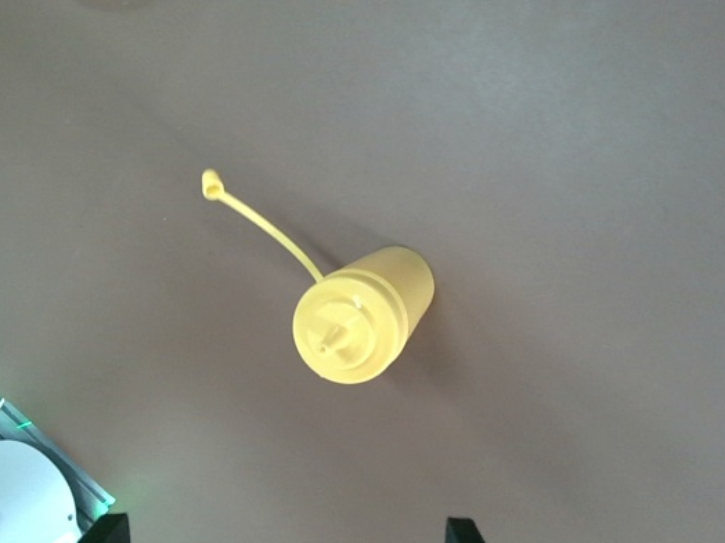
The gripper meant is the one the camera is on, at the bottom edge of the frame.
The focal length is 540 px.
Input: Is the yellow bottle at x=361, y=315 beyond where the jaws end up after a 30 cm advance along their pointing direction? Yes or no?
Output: No.
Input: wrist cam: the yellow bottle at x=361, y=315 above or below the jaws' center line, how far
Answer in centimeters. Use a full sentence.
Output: To bring the jaws onto the yellow bottle at x=361, y=315 vertically in the wrist view, the gripper should travel 5.5 cm up.
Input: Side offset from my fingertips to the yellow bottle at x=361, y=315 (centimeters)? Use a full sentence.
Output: The left-right offset of the yellow bottle at x=361, y=315 with respect to the end effector is 2.9 cm right.
